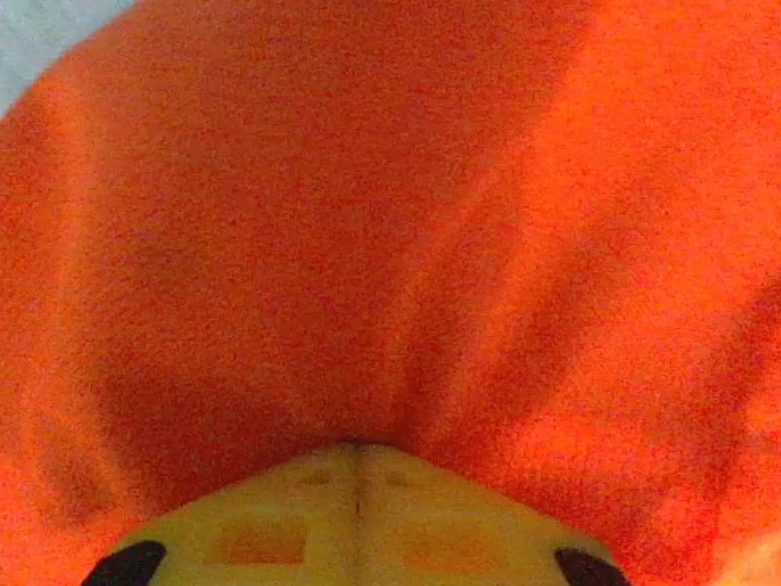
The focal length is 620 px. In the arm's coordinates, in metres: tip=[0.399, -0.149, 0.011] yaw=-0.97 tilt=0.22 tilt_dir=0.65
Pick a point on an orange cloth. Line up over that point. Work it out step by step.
Orange cloth: pixel (462, 169)
Going straight down, the gripper lands at: (358, 480)
Error right in the image ≈ 0.013 m
Error up in the image ≈ 0.047 m
Image right, in the arm's axes = (cos(yaw), sin(yaw)) = (cos(-0.97), sin(-0.97)) = (0.565, -0.825)
Image up, in the arm's axes = (-sin(yaw), cos(yaw)) = (0.825, 0.565)
Move = error right × image right + error up × image up = 0.013 × (0.565, -0.825) + 0.047 × (0.825, 0.565) = (0.046, 0.016) m
Goal = tip + move = (0.399, -0.149) + (0.046, 0.016) = (0.445, -0.133) m
Length of the move = √(0.046² + 0.016²) = 0.049 m
Lined up before moving (within 0.02 m)? 0.049 ≥ 0.02, so no
